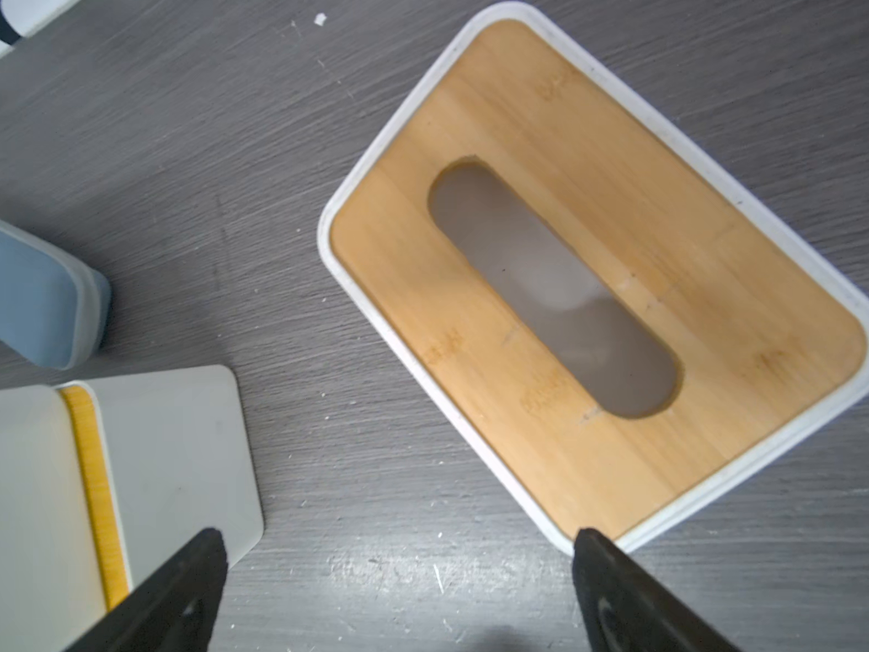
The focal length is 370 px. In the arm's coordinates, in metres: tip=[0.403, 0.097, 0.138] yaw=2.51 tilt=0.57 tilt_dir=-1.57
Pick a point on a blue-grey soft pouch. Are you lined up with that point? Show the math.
Blue-grey soft pouch: at (11, 287)
Spot straight below the gripper: (477, 434)
Gap right in the picture ≈ -0.345 m
Gap up in the picture ≈ 0.079 m
Picture right, in the arm's axes = (cos(yaw), sin(yaw)) = (cos(2.51), sin(2.51)) = (-0.807, 0.590)
Picture up, in the arm's axes = (-sin(yaw), cos(yaw)) = (-0.590, -0.807)
Move = gap right × picture right + gap up × picture up = -0.345 × (-0.807, 0.590) + 0.079 × (-0.590, -0.807) = (0.232, -0.267) m
Goal = tip + move = (0.403, 0.097) + (0.232, -0.267) = (0.635, -0.170) m
Length of the move = √(0.232² + (-0.267)²) = 0.354 m
Lined up (within 0.02 m)? 0.354 ≥ 0.02, so no
